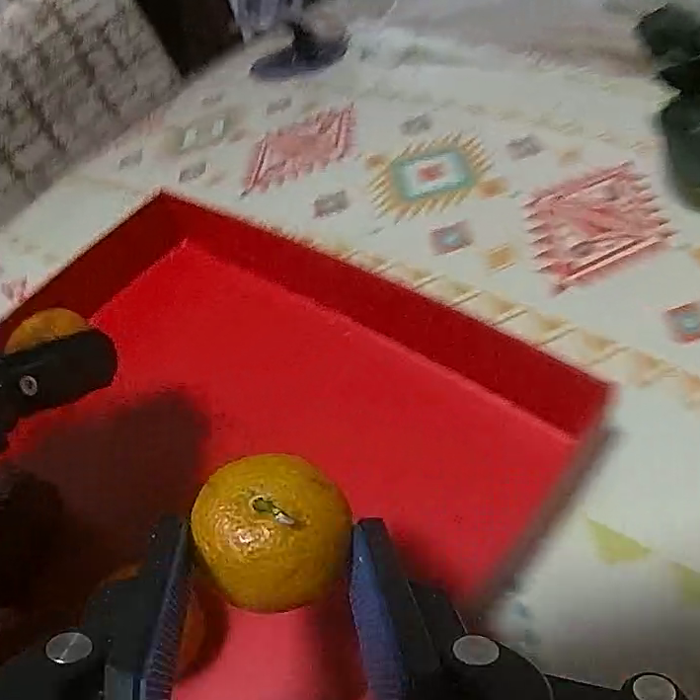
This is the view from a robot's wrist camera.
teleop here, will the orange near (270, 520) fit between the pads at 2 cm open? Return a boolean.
false
